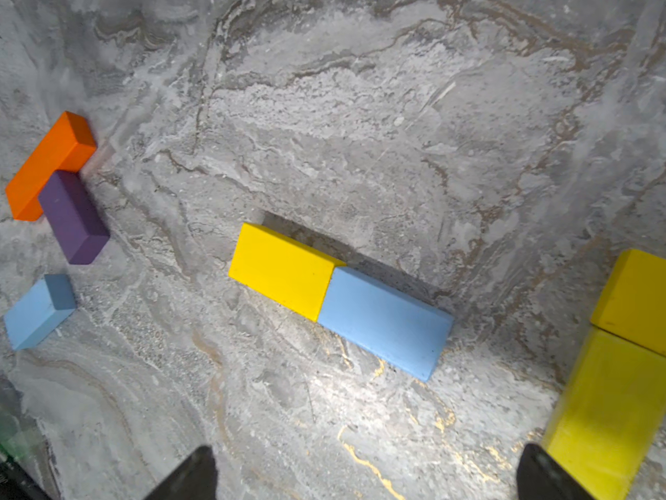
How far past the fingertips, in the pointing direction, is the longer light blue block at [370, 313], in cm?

7.6

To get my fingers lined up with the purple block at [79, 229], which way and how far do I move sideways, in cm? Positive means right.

-20.4

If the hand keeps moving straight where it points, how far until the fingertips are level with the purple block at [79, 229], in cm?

16.5

